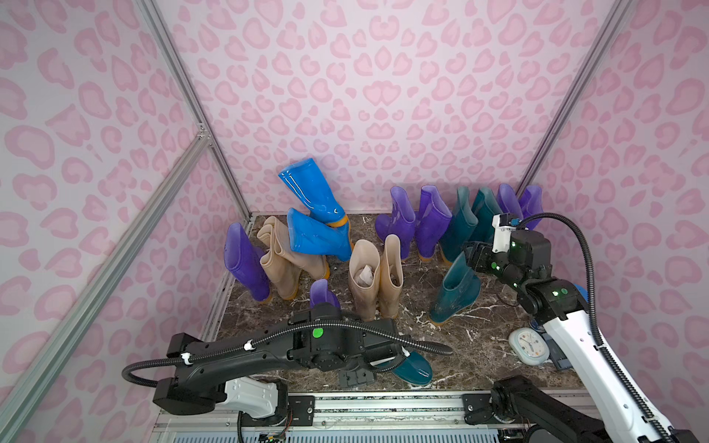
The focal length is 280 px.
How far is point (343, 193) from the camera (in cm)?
120.8
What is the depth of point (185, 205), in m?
0.880
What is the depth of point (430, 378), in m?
0.776
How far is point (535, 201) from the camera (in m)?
0.943
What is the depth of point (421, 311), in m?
0.933
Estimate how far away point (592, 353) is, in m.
0.428
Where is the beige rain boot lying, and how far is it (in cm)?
(365, 259), 83.4 cm
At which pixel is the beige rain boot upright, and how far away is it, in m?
(391, 282), 0.703 m
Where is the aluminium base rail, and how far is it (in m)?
(391, 417), 0.742 m
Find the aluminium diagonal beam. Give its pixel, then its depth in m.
(191, 152), 0.864 m
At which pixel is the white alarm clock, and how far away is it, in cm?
(526, 346), 83.2 cm
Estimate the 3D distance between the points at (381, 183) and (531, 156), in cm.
58.4
